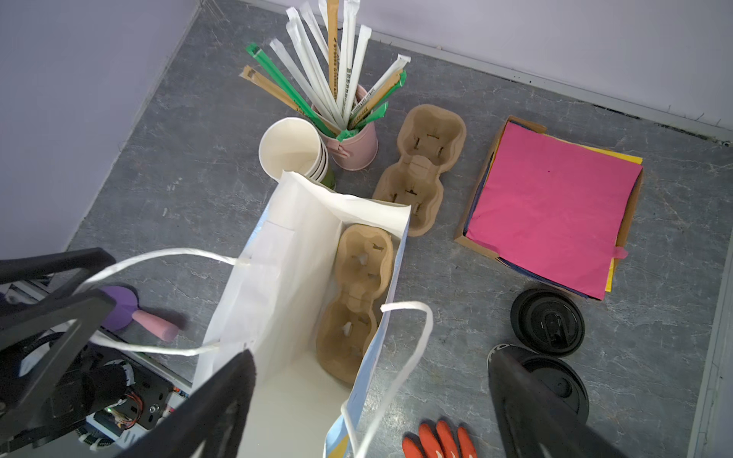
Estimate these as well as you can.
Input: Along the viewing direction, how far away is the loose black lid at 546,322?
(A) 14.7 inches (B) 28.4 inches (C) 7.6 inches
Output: A
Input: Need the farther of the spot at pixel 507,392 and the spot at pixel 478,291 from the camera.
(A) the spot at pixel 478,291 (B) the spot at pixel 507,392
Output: A
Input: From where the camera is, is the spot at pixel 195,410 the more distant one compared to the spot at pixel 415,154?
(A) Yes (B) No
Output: B
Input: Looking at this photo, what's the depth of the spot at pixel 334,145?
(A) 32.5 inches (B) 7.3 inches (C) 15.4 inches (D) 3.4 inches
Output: C
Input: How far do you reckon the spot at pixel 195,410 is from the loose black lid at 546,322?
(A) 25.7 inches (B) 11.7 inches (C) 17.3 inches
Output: C
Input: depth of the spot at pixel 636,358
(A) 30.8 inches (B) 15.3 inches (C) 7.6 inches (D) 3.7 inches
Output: B
